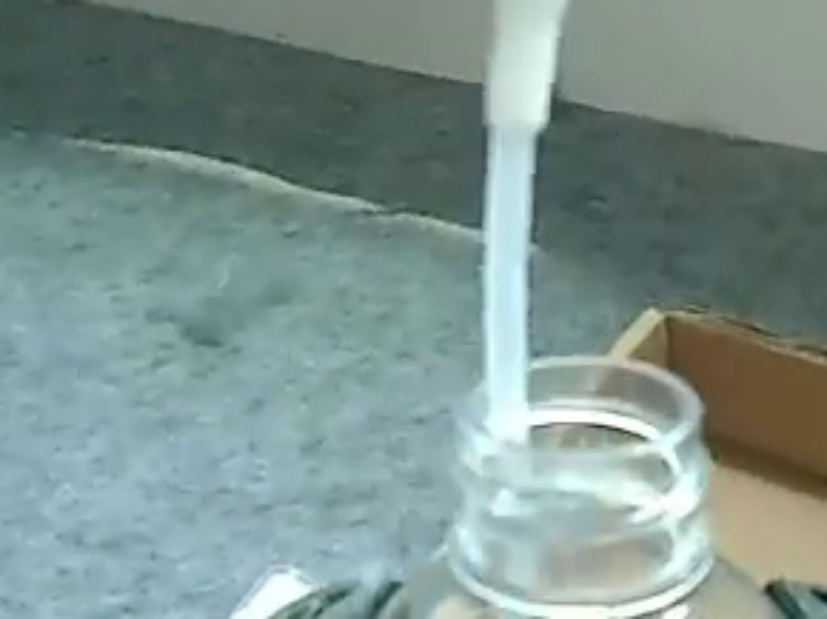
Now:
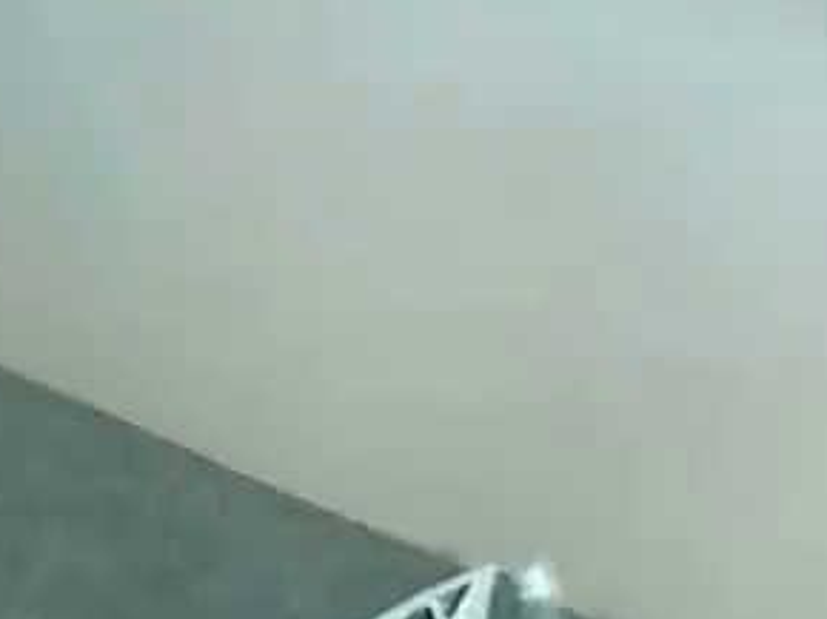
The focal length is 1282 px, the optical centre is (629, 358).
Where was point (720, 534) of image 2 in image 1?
[765, 5]
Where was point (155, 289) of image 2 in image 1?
out of view
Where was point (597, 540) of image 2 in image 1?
[669, 43]
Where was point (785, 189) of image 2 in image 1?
out of view
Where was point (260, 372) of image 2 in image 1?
out of view
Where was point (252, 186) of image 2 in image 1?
out of view
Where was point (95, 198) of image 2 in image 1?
out of view
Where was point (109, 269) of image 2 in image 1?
out of view
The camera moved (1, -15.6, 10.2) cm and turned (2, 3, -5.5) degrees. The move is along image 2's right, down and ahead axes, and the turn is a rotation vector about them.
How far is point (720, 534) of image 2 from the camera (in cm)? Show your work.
Same point in image 1: (765, 5)
Lens distortion: small
With the camera's turn undone = (765, 5) rotated by (-2, -3, 5.5) degrees = (727, 65)
Parallax in y = 65 - 534 = -469 px
Pixels from centre = 65 - 358 = -293 px
Depth = (focal length × move down - pixels from centre × move ahead) / parallax = (1282 × (-15.6) - (-293) × 10.2) / (-469) = (-19999.2 - (-2988.6)) / (-469) = -17010.6 / (-469) = 36.3 cm
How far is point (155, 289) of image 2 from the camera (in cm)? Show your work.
Same point in image 1: out of view, so can't triangulate
Depth by eye ≈ 41.3 cm
